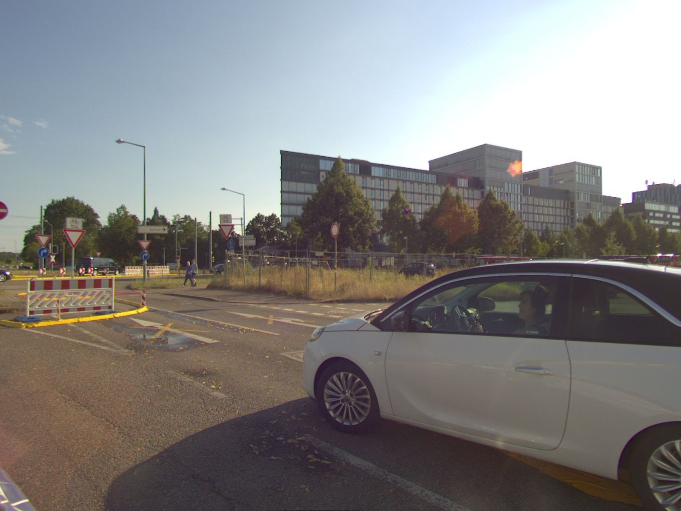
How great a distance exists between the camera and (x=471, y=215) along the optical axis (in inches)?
2521

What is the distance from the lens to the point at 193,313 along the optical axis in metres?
13.4

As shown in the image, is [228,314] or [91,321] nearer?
[91,321]

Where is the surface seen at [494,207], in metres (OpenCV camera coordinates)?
(24.72, -7.49, 69.40)

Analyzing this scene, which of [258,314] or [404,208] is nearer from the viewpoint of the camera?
[258,314]

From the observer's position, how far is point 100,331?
952cm

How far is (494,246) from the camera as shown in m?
69.6

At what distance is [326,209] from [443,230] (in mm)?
20536

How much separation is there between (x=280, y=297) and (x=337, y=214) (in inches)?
1370

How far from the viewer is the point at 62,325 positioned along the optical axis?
1030cm

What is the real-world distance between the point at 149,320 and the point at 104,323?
1.18m

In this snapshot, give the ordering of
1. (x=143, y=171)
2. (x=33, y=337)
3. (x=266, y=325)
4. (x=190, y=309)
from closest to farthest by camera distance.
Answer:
(x=33, y=337), (x=266, y=325), (x=190, y=309), (x=143, y=171)

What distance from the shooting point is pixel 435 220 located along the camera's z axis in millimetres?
63918

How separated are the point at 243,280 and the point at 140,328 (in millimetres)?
13534

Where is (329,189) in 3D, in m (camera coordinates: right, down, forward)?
(-1.36, -7.95, 52.79)

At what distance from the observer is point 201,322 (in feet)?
36.1

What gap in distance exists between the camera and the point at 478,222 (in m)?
63.4

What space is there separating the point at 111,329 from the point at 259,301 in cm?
631

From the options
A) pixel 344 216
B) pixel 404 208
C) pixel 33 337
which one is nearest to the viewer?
pixel 33 337

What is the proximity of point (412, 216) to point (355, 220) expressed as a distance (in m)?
12.7

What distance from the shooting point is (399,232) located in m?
62.3

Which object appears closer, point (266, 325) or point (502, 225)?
point (266, 325)

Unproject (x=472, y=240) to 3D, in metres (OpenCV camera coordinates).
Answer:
(19.45, -2.10, 63.48)
